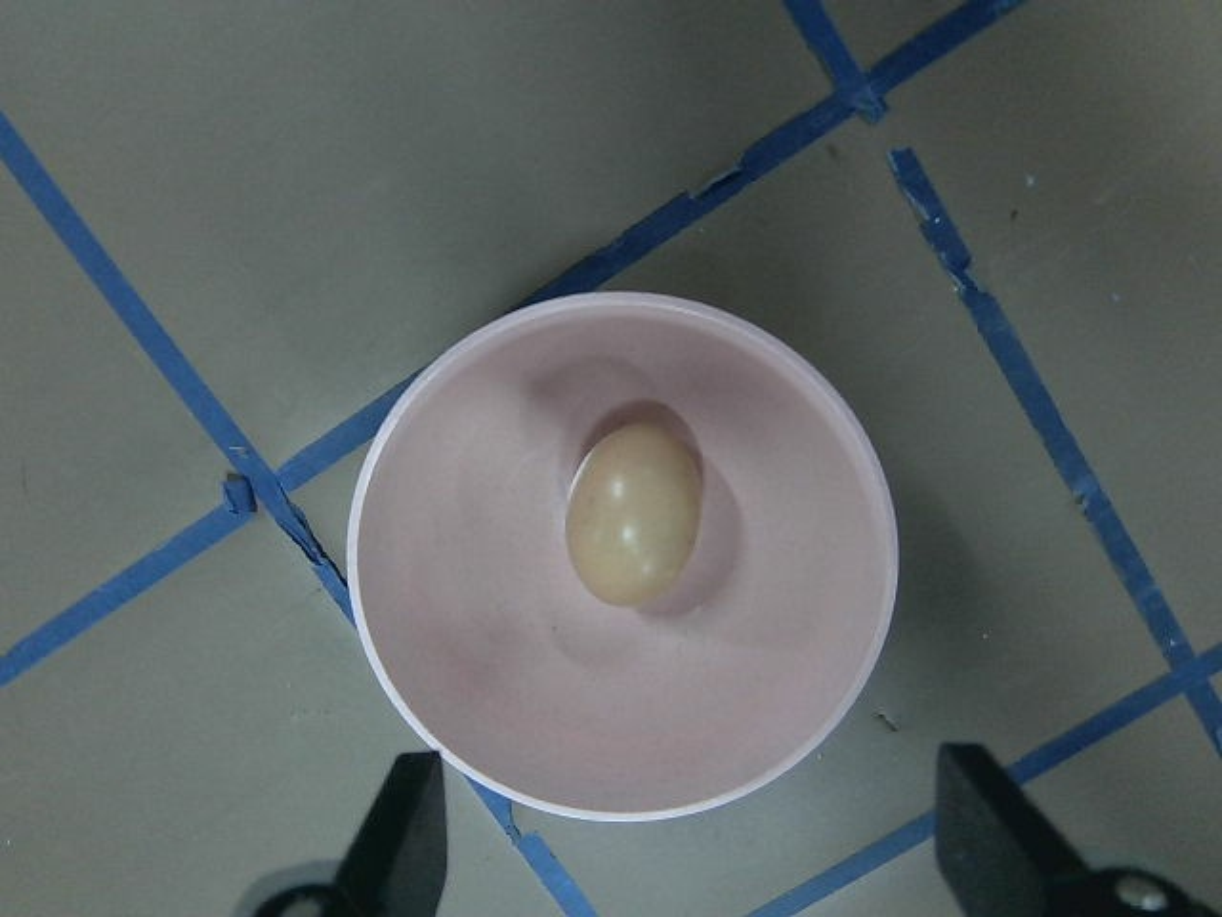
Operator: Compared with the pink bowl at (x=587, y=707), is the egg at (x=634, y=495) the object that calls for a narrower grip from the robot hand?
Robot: yes
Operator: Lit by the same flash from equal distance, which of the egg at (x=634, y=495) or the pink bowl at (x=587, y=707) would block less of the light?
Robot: the egg
